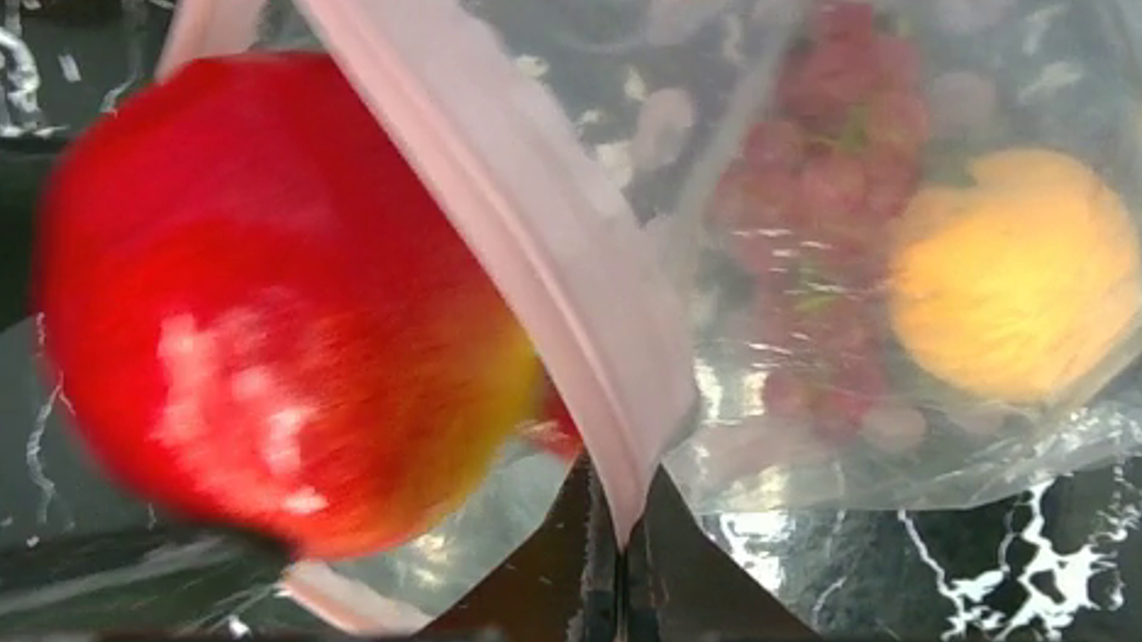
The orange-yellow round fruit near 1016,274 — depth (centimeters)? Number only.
33.2
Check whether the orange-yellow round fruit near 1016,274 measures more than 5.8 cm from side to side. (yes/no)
yes
